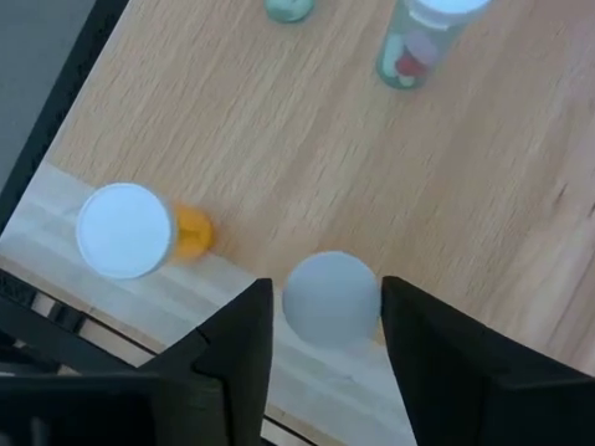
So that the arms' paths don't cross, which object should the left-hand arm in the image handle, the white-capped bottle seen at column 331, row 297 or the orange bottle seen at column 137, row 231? the orange bottle
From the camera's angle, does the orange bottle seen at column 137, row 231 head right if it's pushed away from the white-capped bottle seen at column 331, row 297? no
